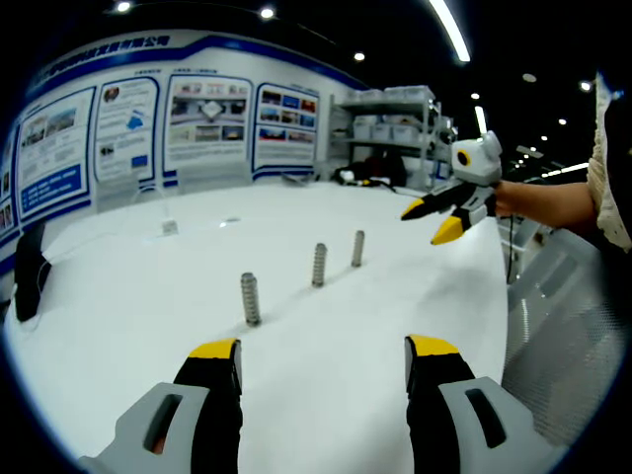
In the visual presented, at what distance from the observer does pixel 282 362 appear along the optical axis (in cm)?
15.6

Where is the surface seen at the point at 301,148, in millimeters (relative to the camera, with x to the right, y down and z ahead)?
(-226, -1223, 2553)

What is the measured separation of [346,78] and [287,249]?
351.3 cm

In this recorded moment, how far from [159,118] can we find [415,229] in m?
2.190

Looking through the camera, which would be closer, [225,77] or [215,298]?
[215,298]

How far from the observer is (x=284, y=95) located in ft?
6.818

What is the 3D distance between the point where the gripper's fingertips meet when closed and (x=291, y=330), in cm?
8.9

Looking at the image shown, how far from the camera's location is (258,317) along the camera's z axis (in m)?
0.195

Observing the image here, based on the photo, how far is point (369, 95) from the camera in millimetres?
2321

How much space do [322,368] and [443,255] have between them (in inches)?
14.26

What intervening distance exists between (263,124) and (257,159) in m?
0.417

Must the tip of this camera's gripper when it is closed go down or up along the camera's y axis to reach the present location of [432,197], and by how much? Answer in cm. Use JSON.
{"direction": "up", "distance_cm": 12.9}

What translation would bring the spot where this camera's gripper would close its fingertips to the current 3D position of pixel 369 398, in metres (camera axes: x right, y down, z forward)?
(0.036, 0.062, 0.010)

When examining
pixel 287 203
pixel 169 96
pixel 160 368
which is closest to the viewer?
pixel 160 368

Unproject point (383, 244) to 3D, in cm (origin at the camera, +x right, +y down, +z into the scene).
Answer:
(13.5, 0.5, 42.3)

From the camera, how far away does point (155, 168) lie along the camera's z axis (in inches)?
56.61

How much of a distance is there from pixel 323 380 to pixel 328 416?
1.32 inches

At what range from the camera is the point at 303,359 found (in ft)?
0.529

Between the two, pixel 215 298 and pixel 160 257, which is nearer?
pixel 215 298

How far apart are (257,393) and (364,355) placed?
0.328 ft

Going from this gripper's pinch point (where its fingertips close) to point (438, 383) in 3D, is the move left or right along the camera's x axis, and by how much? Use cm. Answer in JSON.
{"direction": "right", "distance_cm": 4.3}

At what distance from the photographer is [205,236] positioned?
0.394m

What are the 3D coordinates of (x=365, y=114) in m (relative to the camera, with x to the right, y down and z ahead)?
(0.756, -2.062, 2.873)

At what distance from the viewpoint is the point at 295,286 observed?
265 mm

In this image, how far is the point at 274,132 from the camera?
2198 mm

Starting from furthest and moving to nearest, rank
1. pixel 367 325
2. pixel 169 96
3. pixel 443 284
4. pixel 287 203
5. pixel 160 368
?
pixel 169 96 > pixel 287 203 > pixel 443 284 > pixel 367 325 > pixel 160 368

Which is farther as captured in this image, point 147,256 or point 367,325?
point 147,256
